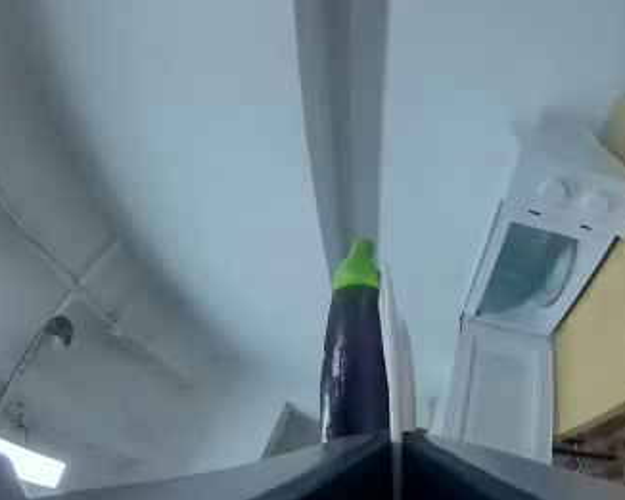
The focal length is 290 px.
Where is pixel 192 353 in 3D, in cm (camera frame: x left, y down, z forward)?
(128.5, 103.4, 295.5)

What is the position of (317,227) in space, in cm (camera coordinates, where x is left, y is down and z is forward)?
(-1.6, -8.1, 104.2)

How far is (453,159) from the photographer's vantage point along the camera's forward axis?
2.590 feet

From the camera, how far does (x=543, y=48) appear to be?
0.476 meters

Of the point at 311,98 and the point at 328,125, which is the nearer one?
the point at 311,98

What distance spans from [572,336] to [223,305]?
74.60 inches

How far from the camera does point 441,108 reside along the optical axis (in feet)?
2.353

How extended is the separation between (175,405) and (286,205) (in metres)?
2.671

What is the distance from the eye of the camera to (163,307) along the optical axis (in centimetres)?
263.0

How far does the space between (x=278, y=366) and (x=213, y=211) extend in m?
1.543

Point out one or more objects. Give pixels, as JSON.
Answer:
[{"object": "plate", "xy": [393, 374]}, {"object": "eggplant", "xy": [351, 355]}]

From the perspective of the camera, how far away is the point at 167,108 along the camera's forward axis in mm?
994

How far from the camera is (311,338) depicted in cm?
166.9

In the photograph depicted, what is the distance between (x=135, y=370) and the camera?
8.230 feet

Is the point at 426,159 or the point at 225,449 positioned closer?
the point at 426,159

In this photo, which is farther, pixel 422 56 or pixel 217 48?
pixel 217 48

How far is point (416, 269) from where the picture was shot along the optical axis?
1155mm

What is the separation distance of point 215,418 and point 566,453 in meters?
2.753
